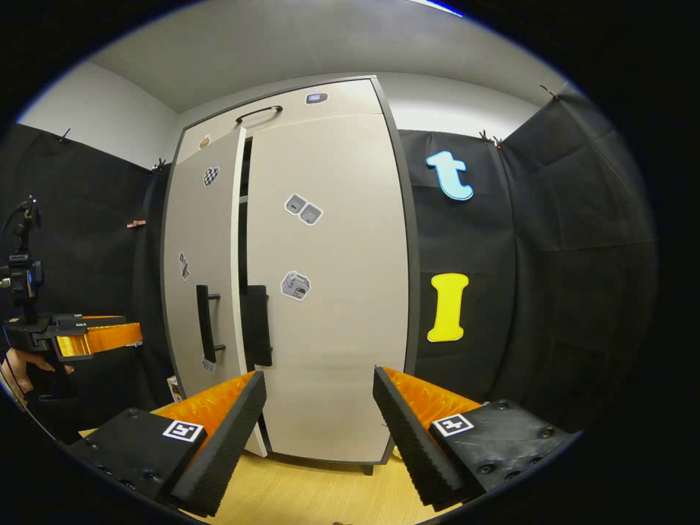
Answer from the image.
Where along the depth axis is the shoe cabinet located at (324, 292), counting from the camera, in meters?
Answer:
0.332 meters
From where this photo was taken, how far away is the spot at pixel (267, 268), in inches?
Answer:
13.4 inches
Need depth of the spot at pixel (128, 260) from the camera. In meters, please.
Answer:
0.694 meters
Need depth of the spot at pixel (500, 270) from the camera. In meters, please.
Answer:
0.898 meters
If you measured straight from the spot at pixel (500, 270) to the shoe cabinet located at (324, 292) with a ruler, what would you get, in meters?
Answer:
0.923 meters
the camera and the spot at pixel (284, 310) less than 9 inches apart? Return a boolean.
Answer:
False
